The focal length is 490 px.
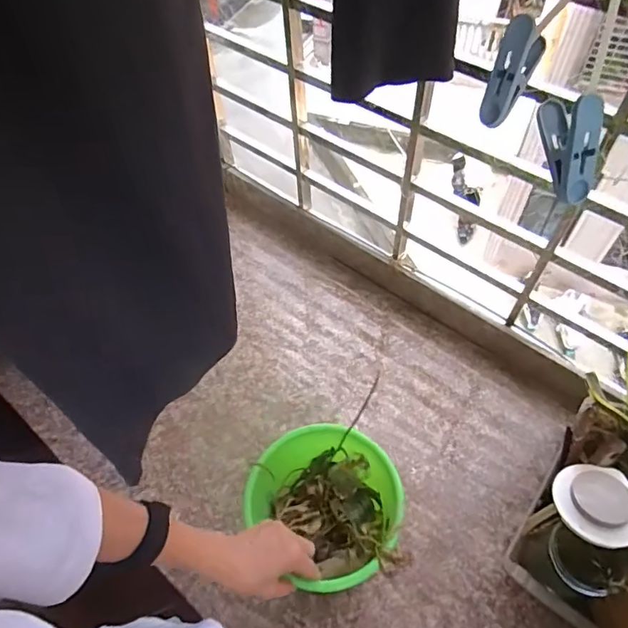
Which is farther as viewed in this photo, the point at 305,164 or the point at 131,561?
the point at 305,164

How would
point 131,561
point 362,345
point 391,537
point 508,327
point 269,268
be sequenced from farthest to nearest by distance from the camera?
point 269,268
point 362,345
point 508,327
point 391,537
point 131,561

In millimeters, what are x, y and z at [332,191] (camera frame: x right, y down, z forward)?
(39, -254, 1007)

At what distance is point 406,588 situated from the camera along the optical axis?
2.437 ft

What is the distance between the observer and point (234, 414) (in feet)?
3.021

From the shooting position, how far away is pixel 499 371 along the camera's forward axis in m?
0.951

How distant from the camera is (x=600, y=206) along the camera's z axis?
2.103 feet

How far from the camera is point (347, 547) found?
64.0 cm

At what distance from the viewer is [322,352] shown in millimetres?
986

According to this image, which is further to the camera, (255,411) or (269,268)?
(269,268)

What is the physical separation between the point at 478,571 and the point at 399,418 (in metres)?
0.274

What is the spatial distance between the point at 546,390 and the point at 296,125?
702 mm

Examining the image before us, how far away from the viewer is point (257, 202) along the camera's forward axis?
1185 millimetres

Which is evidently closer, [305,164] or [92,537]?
[92,537]

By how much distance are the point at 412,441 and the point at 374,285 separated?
0.353 m

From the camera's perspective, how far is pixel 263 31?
2.972 feet

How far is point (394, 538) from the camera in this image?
1.960 feet

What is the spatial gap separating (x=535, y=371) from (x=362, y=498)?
1.453 ft

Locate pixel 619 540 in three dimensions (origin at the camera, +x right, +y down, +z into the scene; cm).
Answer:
(37.7, 27.9, 59.4)

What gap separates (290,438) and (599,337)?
20.34 inches

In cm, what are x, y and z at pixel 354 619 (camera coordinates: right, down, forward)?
(6.0, 45.7, 72.3)

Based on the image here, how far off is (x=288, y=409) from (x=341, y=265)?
354 millimetres

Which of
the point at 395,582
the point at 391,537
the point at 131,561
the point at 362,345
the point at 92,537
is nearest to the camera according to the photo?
the point at 92,537
